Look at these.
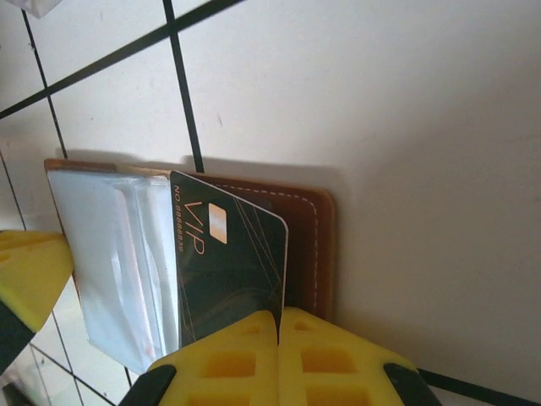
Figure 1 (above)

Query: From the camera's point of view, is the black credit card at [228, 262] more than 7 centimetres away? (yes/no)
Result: Yes.
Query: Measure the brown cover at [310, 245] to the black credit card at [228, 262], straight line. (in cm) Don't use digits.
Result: Three centimetres.
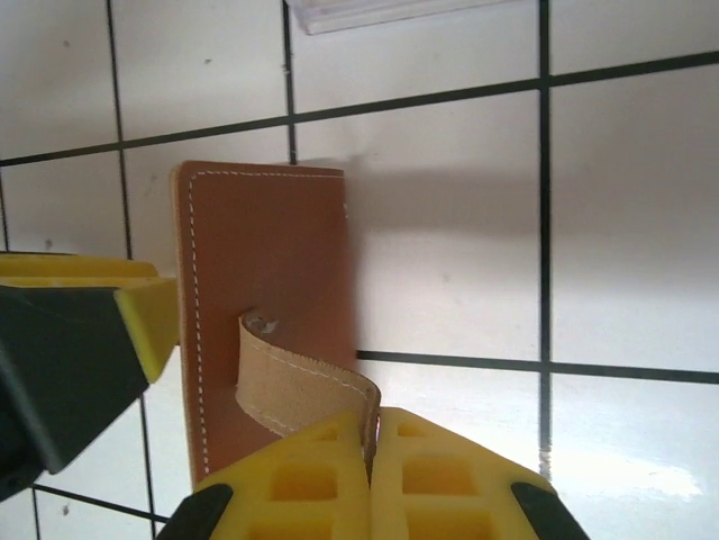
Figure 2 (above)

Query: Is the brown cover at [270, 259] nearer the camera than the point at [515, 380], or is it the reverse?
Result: The brown cover at [270, 259].
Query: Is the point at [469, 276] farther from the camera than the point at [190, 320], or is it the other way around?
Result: The point at [469, 276].
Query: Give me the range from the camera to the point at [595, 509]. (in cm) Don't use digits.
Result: Sixteen centimetres.
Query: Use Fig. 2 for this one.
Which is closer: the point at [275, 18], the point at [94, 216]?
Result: The point at [275, 18].
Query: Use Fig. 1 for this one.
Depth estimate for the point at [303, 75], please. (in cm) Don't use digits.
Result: Eight centimetres.
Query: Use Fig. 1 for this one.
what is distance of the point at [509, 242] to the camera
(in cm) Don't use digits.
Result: Six centimetres.
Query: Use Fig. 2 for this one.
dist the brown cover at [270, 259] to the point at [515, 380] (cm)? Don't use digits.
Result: Ten centimetres.
